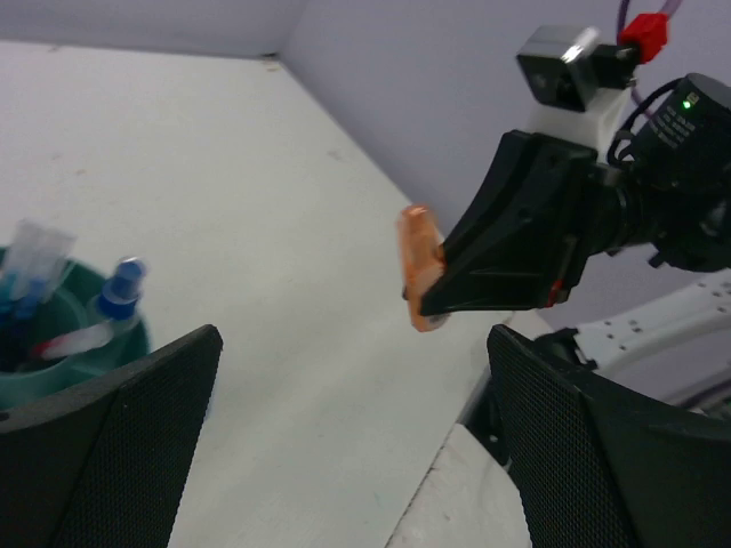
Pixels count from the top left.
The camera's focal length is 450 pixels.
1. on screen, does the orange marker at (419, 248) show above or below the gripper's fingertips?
above
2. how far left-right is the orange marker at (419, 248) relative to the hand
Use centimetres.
3.7 cm right
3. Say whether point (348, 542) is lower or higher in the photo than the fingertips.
lower
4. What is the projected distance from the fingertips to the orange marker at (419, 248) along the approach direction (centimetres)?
~10.9 cm
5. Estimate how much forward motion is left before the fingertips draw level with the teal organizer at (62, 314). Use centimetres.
~8.2 cm
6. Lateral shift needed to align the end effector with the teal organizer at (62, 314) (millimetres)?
179 mm left
